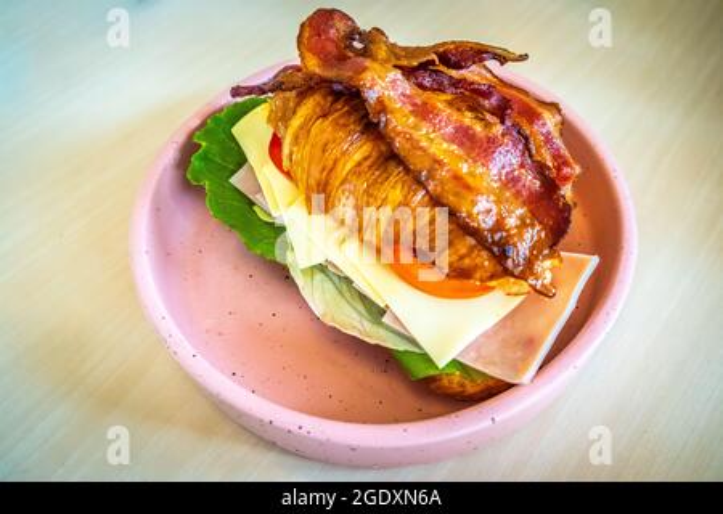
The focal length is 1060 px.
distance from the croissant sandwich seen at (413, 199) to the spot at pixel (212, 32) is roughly 0.238 meters
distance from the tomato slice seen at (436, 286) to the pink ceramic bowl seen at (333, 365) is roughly 0.054 meters
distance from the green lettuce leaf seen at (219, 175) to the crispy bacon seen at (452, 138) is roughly 0.118 meters
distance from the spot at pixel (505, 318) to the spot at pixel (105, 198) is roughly 0.200 meters
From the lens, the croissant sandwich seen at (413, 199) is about 0.382 meters away.
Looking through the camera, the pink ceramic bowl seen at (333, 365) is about 0.421 meters away.
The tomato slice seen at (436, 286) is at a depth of 0.402 meters.
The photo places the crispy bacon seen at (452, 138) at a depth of 0.383 meters.
